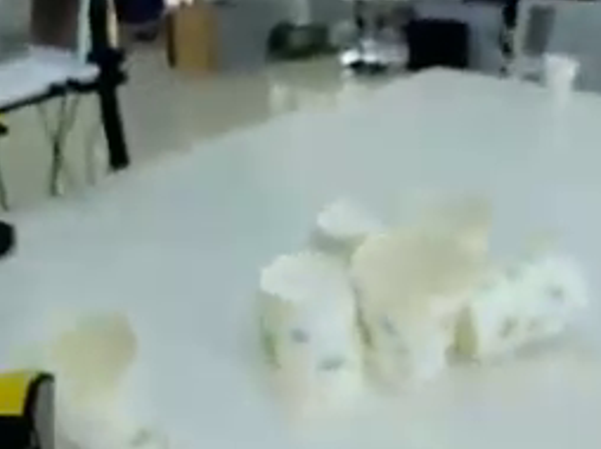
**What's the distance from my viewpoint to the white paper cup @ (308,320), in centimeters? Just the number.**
26.3

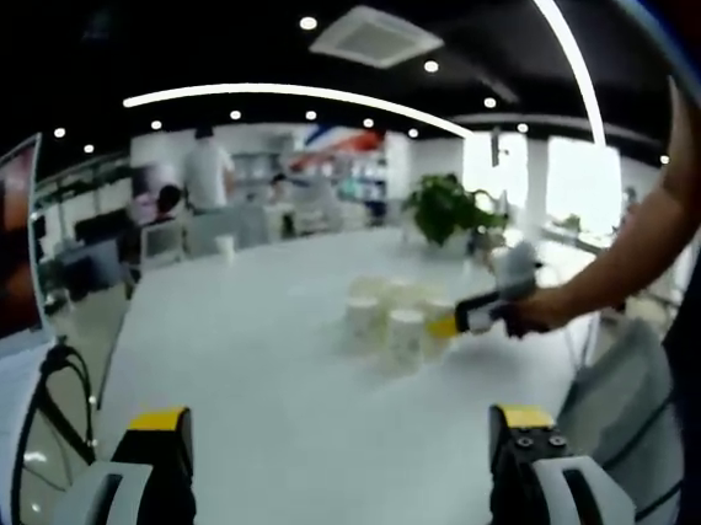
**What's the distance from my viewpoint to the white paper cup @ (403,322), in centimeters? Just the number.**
34.4

